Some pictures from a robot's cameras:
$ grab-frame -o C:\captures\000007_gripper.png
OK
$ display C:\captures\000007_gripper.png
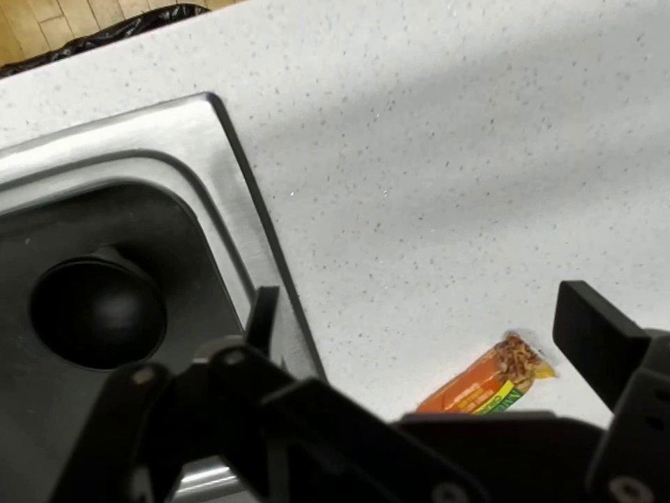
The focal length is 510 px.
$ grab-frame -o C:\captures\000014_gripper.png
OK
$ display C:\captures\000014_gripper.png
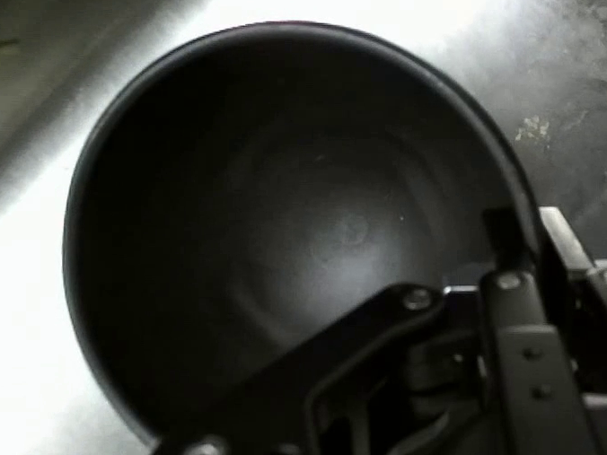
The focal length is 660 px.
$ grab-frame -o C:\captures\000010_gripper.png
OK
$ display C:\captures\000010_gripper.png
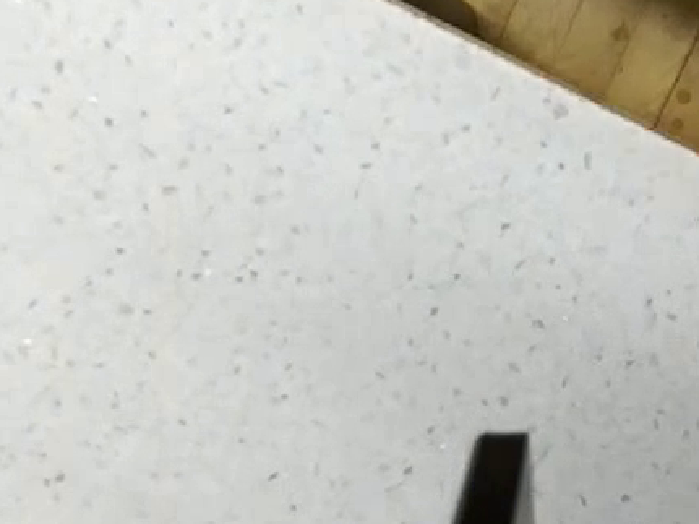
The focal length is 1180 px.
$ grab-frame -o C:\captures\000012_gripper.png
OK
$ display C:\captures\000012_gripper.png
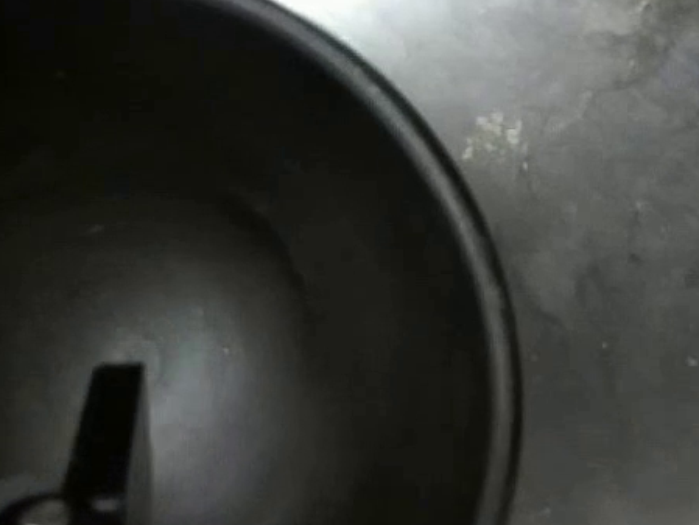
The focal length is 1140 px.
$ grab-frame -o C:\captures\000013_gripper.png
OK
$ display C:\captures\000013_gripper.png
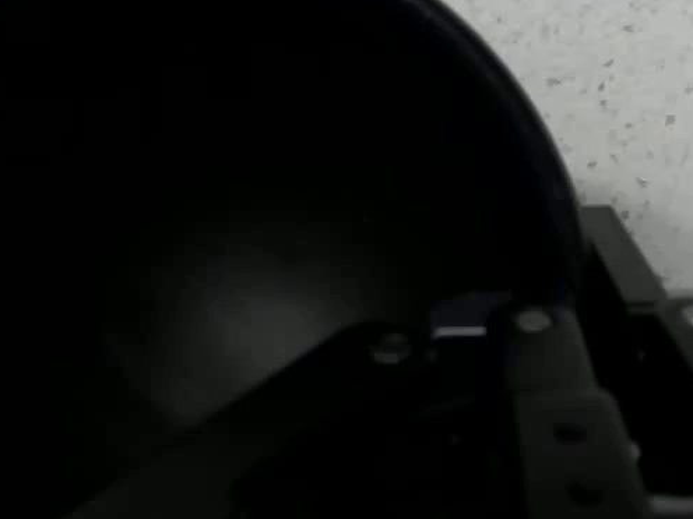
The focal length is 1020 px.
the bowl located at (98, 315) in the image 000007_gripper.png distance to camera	50.5cm
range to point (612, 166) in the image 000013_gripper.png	25.7cm
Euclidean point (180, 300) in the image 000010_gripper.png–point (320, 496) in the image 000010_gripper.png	6.8cm
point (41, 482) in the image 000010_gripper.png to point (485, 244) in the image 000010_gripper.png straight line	15.2cm
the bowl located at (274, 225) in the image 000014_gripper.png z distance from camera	20.9cm
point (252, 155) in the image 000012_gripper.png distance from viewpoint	18.6cm
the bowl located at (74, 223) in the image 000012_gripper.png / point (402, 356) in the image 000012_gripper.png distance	6.3cm
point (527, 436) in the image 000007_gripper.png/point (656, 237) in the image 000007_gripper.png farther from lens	point (656, 237) in the image 000007_gripper.png
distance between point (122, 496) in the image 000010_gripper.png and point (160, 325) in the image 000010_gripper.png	5.4cm
